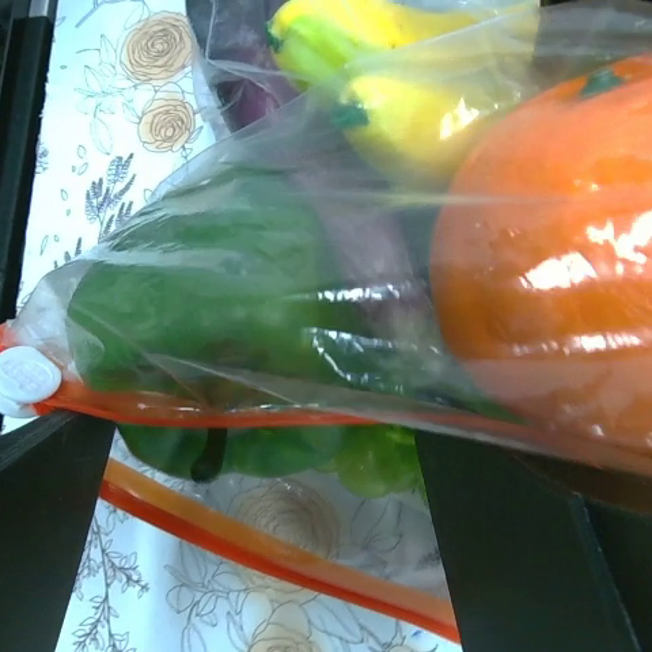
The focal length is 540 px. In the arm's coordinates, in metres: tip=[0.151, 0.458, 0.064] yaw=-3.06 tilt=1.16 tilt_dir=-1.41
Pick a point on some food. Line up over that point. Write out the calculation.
Food: at (567, 275)
Where the gripper would land: (261, 400)
Error right in the image ~ 0.060 m
Error up in the image ~ 0.009 m
Image right, in the arm's axes = (cos(yaw), sin(yaw)) = (cos(-3.06), sin(-3.06)) = (-0.997, -0.082)
Image up, in the arm's axes = (-sin(yaw), cos(yaw)) = (0.082, -0.997)
Move = error right * image right + error up * image up = 0.060 * (-0.997, -0.082) + 0.009 * (0.082, -0.997) = (-0.059, -0.014) m
New position = tip + move = (0.151, 0.458) + (-0.059, -0.014) = (0.092, 0.444) m
Distance to move = sqrt((-0.059)**2 + (-0.014)**2) = 0.061 m
Already lined up (within 0.02 m)? 0.061 >= 0.02, so no
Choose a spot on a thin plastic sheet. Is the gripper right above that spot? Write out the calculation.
Thin plastic sheet: at (446, 245)
Where the gripper would land: (261, 400)
Error right in the image ~ 0.043 m
Error up in the image ~ 0.019 m
Image right, in the arm's axes = (cos(yaw), sin(yaw)) = (cos(-3.06), sin(-3.06)) = (-0.997, -0.082)
Image up, in the arm's axes = (-sin(yaw), cos(yaw)) = (0.082, -0.997)
Move = error right * image right + error up * image up = 0.043 * (-0.997, -0.082) + 0.019 * (0.082, -0.997) = (-0.041, -0.022) m
New position = tip + move = (0.151, 0.458) + (-0.041, -0.022) = (0.110, 0.436) m
Distance to move = sqrt((-0.041)**2 + (-0.022)**2) = 0.047 m
Lined up (within 0.02 m)? 0.047 >= 0.02, so no
